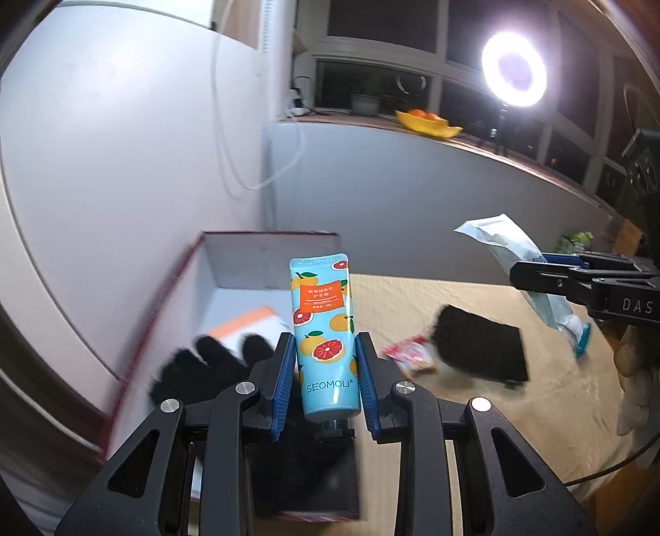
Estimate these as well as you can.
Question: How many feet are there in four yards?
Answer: There are 12 feet in four yards.

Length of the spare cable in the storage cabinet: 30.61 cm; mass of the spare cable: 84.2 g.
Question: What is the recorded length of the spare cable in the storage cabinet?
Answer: The recorded length of the spare cable is 30.61 cm.

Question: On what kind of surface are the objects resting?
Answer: The objects are resting on a light tan tabletop.

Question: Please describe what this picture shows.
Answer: A black gripper with blue pads holds a light blue, fruit-patterned tube over an open box containing a black glove, while another robotic gripper on the right holds a pale blue item and a ring light shines near dark windows.

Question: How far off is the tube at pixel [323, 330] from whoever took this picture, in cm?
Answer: 12.0

